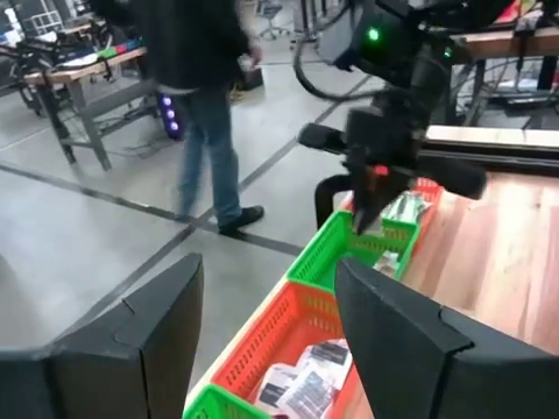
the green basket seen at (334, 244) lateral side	right
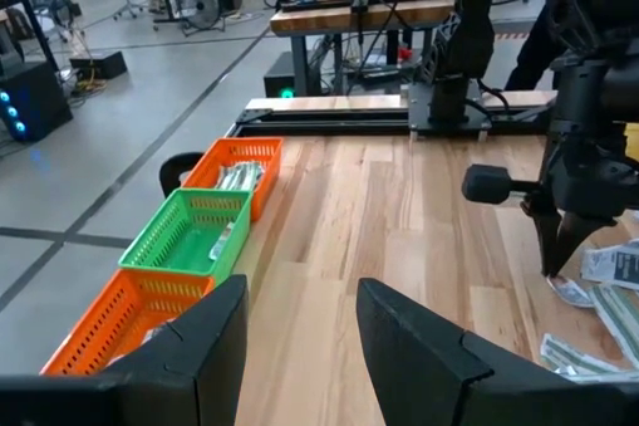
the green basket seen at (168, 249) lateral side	left
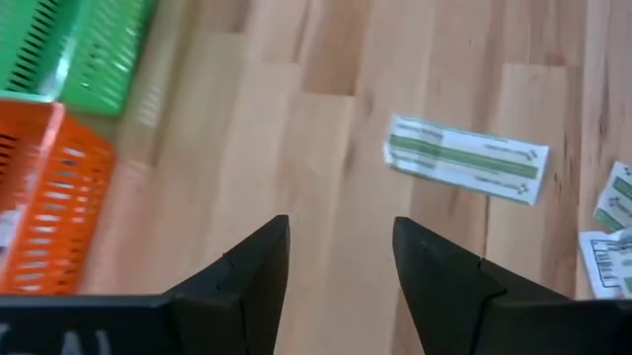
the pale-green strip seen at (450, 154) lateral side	right
